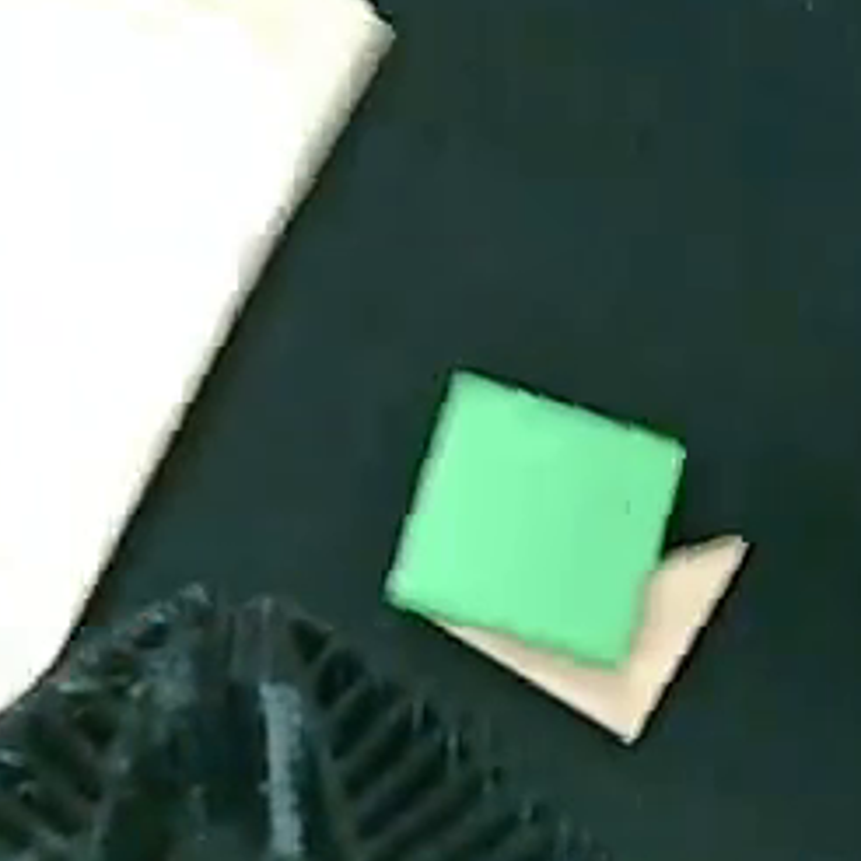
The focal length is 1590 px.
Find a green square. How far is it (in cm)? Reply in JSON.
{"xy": [540, 502], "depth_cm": 22.3}
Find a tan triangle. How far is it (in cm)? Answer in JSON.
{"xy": [617, 694], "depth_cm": 23.8}
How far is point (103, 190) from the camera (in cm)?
22.8
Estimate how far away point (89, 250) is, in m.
0.227
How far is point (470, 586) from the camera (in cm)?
21.9
